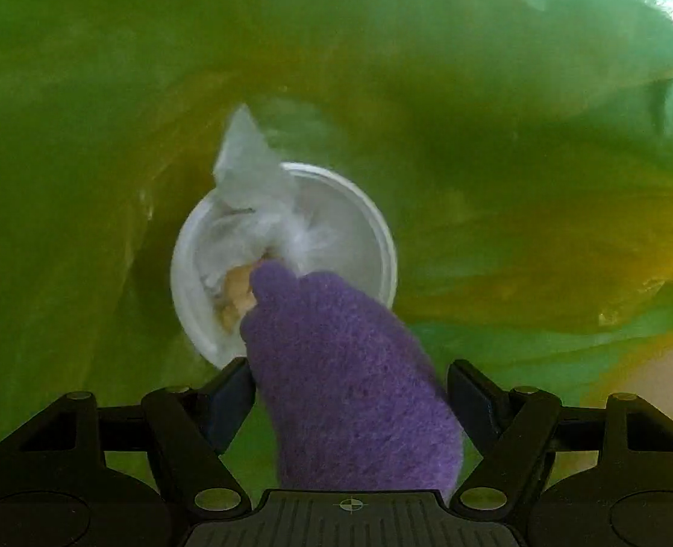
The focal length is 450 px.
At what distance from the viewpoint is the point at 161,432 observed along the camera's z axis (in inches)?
3.20

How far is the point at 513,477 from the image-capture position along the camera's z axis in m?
0.065

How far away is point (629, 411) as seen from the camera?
79 mm

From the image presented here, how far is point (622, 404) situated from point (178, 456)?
0.092 m

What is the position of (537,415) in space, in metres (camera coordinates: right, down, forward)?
(0.043, 0.031, 0.086)

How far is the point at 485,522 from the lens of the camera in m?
0.054

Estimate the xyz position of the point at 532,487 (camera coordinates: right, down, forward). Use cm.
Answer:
(3.4, 3.8, 6.7)

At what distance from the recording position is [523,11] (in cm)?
12.8

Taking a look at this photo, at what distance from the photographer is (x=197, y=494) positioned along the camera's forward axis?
0.209ft

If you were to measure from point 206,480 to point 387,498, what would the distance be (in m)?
0.030

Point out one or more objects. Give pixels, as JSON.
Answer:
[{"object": "green-lined round bin", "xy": [47, 133]}, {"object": "white foam bowl", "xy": [348, 223]}]

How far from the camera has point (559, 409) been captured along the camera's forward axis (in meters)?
0.089

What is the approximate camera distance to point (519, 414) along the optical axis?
0.088 meters

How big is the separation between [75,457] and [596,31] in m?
0.192
